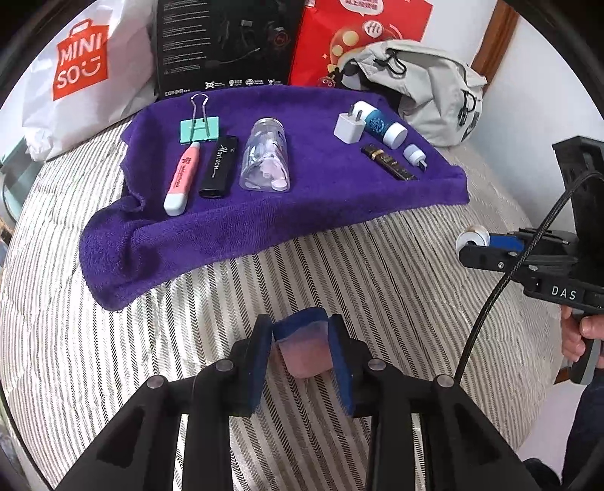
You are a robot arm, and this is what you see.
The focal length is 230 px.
The Euclidean distance from the surface at (432, 390) to the surface at (112, 229) measures 17 cm.
Of the surface at (112, 229) and the surface at (233, 388), the camera is closer to the surface at (233, 388).
The distance from the camera to the surface at (317, 69) comes out to 27 cm.
From the viewpoint of this photo, the surface at (349, 318) is 15 cm away.
Measured from the camera, the surface at (180, 283) is 14 cm away.
